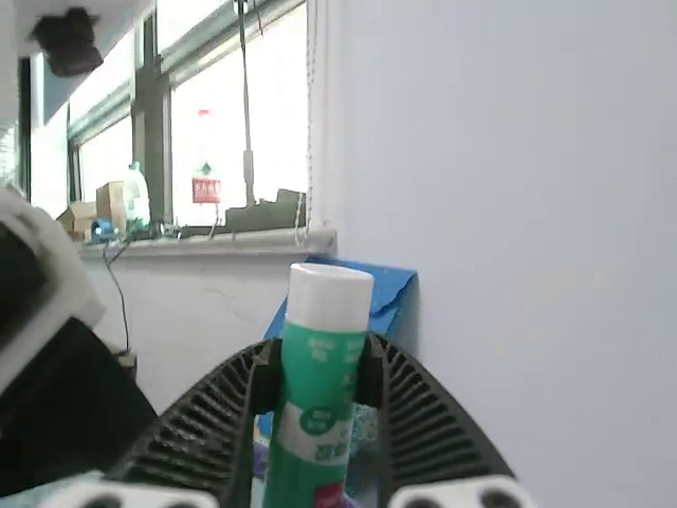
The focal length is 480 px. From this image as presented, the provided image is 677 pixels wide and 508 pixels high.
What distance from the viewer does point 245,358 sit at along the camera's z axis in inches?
4.36

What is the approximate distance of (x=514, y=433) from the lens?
452mm

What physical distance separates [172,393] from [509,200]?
0.812 m

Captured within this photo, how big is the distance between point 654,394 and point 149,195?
49.75 inches

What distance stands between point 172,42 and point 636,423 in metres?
1.293

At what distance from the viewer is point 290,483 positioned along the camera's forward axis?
0.378 feet

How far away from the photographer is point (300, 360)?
110mm

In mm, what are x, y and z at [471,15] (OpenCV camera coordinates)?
(127, -246, 494)

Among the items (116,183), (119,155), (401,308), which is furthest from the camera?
(119,155)

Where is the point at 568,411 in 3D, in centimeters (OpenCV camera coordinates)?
(19.2, 13.6, 41.7)

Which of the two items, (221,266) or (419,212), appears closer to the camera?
(419,212)

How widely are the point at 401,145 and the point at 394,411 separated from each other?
490 millimetres

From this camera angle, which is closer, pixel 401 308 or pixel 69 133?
pixel 401 308

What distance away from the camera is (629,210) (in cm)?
38.5

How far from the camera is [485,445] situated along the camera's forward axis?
0.282 feet

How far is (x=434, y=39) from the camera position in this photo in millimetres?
527

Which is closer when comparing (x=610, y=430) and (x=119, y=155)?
(x=610, y=430)

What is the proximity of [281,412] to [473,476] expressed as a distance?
5.4 cm

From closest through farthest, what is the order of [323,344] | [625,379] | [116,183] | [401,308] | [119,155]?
1. [323,344]
2. [625,379]
3. [401,308]
4. [116,183]
5. [119,155]

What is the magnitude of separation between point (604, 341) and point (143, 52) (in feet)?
4.659

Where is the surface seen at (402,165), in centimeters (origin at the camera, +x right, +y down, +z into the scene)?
(6.3, -10.4, 55.5)

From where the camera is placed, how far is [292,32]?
86.7 cm

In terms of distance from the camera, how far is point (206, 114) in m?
0.968
